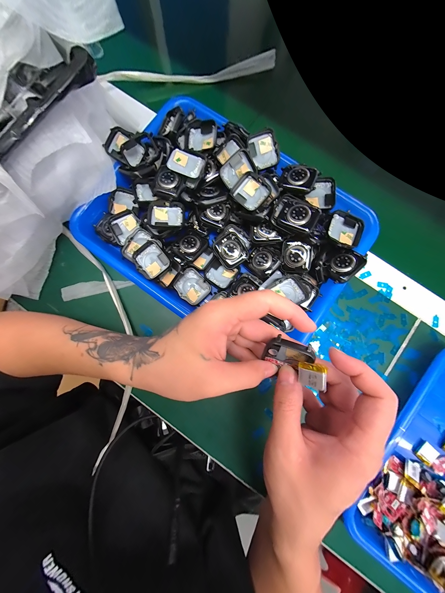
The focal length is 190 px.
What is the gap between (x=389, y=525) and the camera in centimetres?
20.4

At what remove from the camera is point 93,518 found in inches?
7.86

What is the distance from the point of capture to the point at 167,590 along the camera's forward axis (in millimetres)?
171

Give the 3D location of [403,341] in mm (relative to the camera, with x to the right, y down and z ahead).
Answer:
(238, 60, 249)

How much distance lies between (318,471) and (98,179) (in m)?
0.380

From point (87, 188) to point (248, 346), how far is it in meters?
0.287

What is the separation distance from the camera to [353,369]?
0.461 feet

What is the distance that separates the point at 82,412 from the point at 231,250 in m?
0.310

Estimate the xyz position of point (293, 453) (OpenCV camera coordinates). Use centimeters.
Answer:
(5.1, 11.2, 13.4)

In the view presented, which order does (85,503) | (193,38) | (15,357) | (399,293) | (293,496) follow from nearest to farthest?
1. (293,496)
2. (15,357)
3. (85,503)
4. (399,293)
5. (193,38)

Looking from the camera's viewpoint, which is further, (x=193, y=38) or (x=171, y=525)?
(x=193, y=38)

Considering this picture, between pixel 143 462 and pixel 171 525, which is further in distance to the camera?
pixel 143 462

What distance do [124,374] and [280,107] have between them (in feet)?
8.840

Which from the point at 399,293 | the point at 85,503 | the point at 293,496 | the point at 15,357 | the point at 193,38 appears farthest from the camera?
the point at 193,38

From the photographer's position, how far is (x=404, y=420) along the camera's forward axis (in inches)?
8.41

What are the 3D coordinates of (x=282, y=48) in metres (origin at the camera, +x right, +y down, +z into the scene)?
(0.480, -1.992, 1.520)

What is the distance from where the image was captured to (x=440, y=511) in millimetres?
210

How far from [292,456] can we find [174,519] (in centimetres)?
18.6

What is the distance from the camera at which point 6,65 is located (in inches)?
5.63

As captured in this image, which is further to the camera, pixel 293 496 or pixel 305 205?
pixel 305 205

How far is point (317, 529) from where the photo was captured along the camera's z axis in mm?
128

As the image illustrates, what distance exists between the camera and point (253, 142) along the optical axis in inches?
9.49

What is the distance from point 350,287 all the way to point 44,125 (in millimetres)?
374
